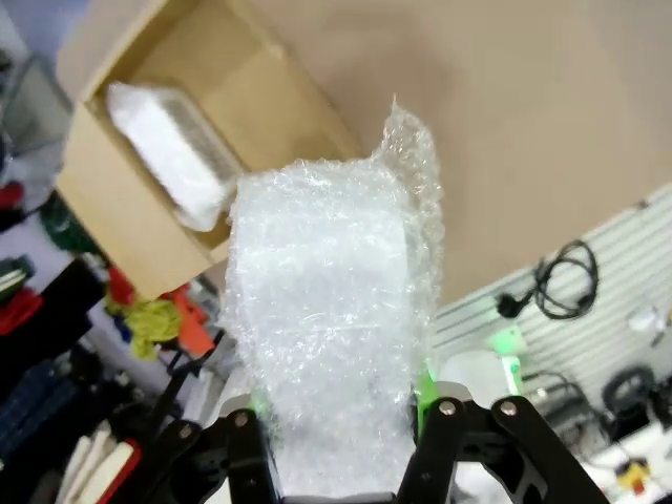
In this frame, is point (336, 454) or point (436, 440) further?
point (336, 454)

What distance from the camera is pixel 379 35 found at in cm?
33.8

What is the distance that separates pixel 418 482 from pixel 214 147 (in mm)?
389

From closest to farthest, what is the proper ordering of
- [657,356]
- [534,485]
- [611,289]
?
[534,485]
[611,289]
[657,356]

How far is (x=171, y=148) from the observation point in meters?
0.344

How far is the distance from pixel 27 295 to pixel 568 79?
1483mm

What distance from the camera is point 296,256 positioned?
0.098 m

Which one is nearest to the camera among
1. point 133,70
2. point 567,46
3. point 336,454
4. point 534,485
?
point 534,485

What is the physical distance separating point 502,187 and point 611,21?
0.799 feet

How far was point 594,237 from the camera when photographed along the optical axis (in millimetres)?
539

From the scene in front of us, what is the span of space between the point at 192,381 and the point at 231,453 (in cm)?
211.9

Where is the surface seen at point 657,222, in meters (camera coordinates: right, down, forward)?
(0.564, -0.063, 0.502)

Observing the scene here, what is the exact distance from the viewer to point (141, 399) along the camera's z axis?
2.155m

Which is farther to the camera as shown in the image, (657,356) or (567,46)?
(657,356)

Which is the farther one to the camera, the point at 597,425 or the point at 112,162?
the point at 597,425

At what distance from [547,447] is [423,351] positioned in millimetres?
47

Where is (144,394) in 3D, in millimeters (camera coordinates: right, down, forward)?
(-1283, 901, 2187)

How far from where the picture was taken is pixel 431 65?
13.63 inches

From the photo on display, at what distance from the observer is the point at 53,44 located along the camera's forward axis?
117.4cm

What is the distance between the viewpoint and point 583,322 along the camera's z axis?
0.623m

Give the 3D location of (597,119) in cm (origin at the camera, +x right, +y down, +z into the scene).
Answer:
(29.0, -15.5, 33.7)

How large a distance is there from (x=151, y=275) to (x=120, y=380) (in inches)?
84.88

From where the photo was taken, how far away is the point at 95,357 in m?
2.120
